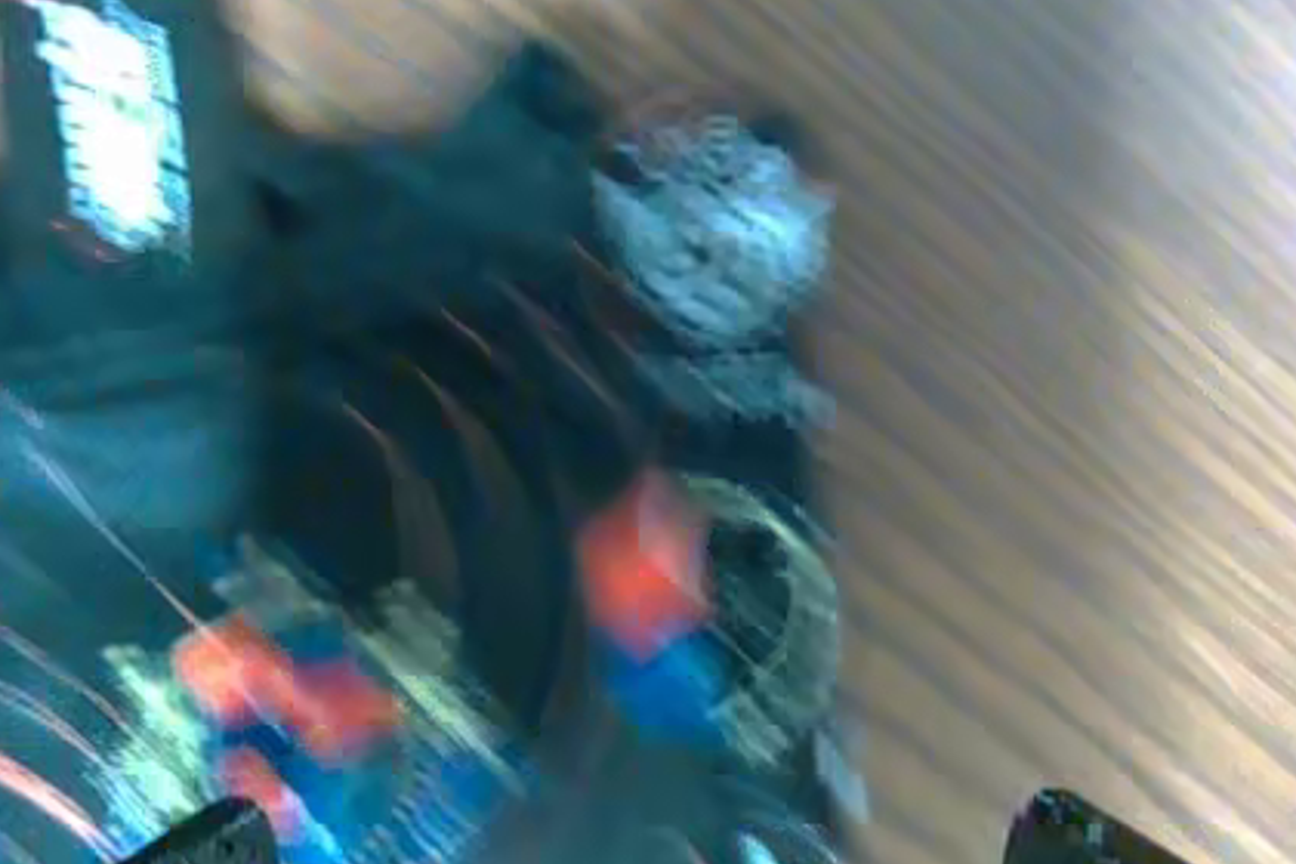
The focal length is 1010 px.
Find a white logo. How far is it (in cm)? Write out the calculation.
Pixel: (106, 54)
Opposite edges: (96, 14), (143, 247)
Apparent size = √((143 − 96)² + (247 − 14)²) = 238 px
Physical size ≈ 3.3 cm
Depth = focal length × physical size ÷ apparent size = 1010 × 3.3 ÷ 238 = 14.0 cm
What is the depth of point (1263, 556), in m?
0.185
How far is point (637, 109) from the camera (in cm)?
15.3
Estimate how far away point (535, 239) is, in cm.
14.7
